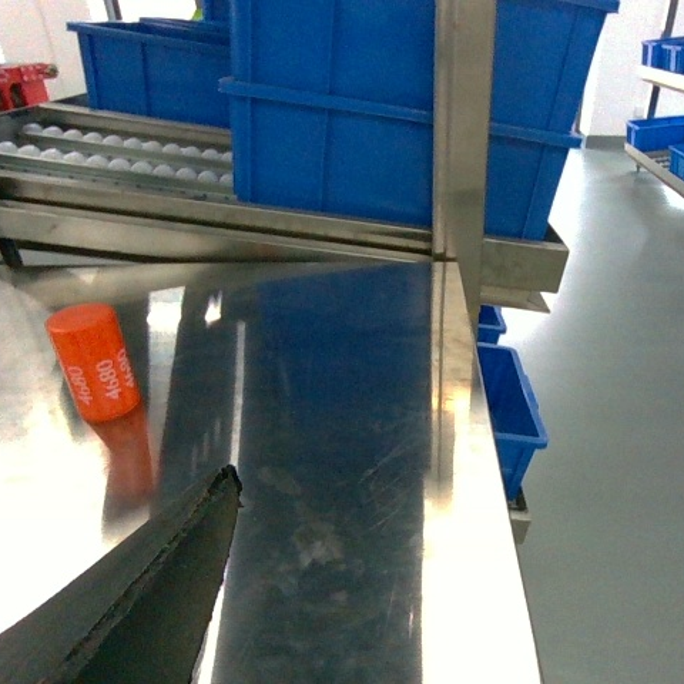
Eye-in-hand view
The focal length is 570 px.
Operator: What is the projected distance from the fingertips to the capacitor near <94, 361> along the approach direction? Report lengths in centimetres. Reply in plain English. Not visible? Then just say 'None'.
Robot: Counting only the direction the gripper points, the capacitor near <94, 361> is ahead of the jaw tips by 28.8 centimeters.
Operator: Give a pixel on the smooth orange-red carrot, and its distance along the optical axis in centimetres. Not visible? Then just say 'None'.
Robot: None
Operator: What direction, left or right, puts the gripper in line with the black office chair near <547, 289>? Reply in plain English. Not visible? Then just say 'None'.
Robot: None
